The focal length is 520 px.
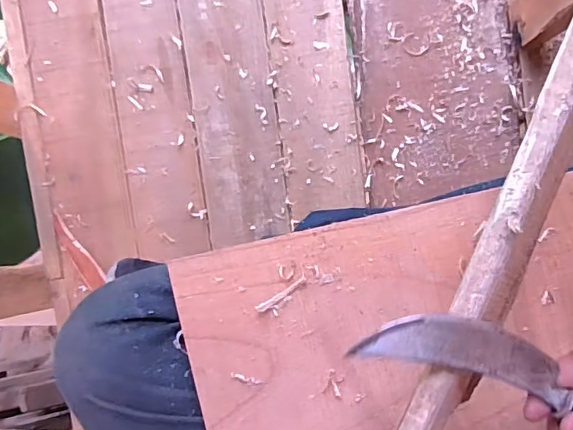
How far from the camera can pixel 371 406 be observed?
12.86 inches

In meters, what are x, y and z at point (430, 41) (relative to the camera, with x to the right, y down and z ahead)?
(0.157, -0.188, 0.555)

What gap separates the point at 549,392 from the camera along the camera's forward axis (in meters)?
0.237

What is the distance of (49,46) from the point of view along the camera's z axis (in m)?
0.622

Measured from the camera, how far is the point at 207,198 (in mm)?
596

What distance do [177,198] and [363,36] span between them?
0.272 metres

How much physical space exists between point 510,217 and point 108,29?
52.3cm

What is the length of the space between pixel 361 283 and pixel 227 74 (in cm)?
34.3

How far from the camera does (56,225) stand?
0.620 meters

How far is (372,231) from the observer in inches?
13.15

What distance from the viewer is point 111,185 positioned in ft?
2.020

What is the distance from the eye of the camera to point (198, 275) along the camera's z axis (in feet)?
1.132

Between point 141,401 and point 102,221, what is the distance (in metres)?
0.301

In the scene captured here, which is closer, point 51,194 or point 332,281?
point 332,281

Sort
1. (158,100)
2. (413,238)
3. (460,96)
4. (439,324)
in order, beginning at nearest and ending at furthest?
(439,324) < (413,238) < (460,96) < (158,100)

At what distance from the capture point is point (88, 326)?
36.9cm

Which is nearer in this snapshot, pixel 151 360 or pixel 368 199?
pixel 151 360

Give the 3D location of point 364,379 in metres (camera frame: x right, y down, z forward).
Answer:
(0.052, 0.109, 0.331)

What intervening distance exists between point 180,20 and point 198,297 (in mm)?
373

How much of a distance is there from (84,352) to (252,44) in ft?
1.214

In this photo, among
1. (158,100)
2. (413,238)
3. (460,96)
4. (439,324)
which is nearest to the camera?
(439,324)

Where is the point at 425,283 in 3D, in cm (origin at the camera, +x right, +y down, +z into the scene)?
(9.2, 4.5, 32.9)

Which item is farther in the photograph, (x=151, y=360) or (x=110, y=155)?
(x=110, y=155)
